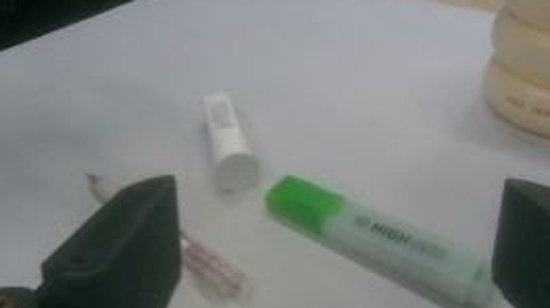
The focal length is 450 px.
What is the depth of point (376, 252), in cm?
21.0
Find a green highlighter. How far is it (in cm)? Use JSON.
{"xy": [380, 238], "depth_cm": 21.1}
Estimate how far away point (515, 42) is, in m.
0.26
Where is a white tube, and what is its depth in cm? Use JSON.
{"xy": [228, 142], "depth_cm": 26.7}
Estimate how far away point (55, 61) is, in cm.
44.6
